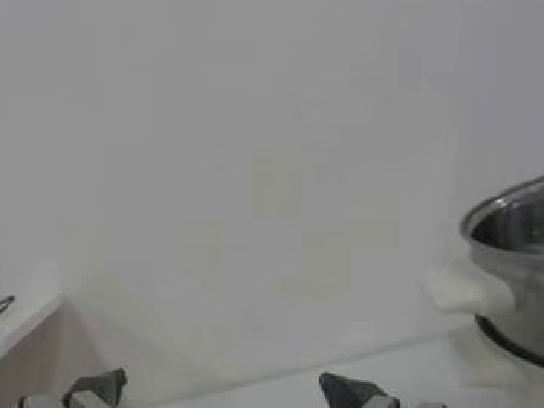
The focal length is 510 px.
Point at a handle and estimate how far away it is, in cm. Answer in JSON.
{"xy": [466, 291], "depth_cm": 33.4}
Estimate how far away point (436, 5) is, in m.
0.585
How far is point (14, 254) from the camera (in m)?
0.728
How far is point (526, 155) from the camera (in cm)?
60.5
